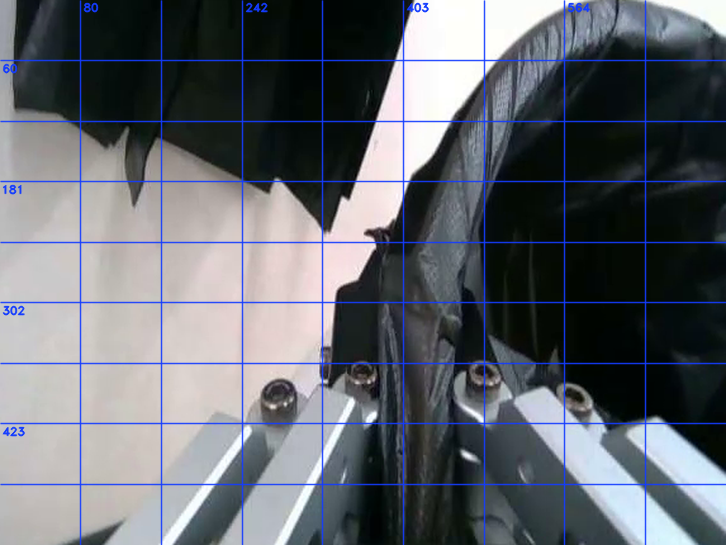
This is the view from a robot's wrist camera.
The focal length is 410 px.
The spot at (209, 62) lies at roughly 32.2 centimetres from the camera.
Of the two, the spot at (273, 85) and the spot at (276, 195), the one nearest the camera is the spot at (273, 85).
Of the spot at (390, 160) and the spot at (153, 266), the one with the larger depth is the spot at (390, 160).
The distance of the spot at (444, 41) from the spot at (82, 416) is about 50.6 centimetres.
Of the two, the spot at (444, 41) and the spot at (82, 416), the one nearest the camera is the spot at (82, 416).
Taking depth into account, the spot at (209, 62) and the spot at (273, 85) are 5.8 centimetres apart.
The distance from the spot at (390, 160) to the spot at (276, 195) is 16.2 centimetres.
